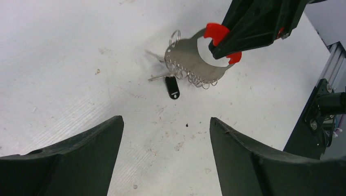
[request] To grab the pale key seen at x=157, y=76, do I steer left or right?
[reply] Left
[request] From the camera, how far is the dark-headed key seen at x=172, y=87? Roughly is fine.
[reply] 13 inches
